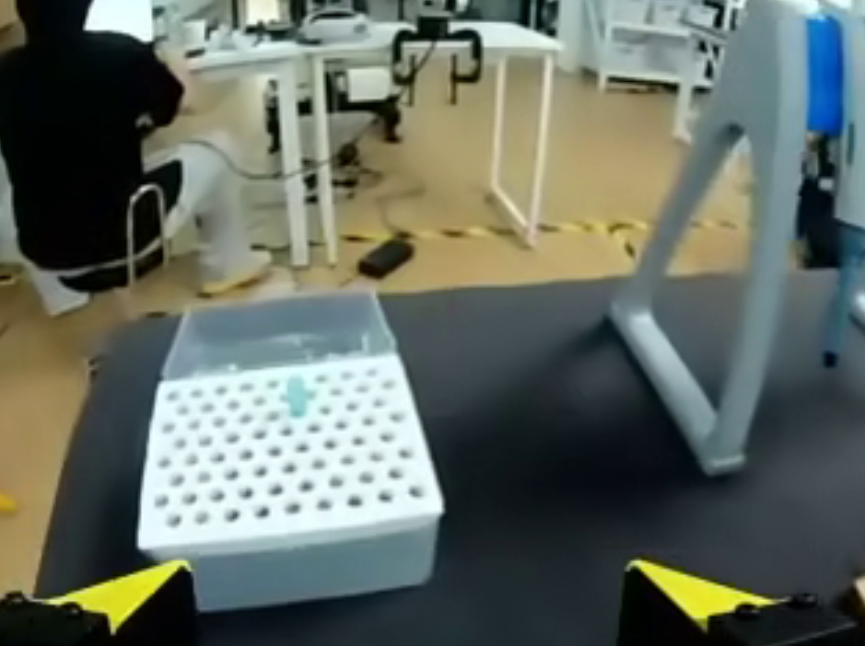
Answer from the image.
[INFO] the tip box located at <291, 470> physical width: 0.131 m
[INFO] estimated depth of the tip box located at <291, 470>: 0.255 m
